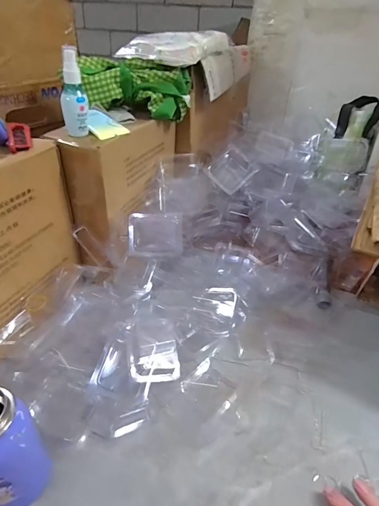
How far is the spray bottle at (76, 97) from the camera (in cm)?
50.1
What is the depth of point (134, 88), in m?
0.587
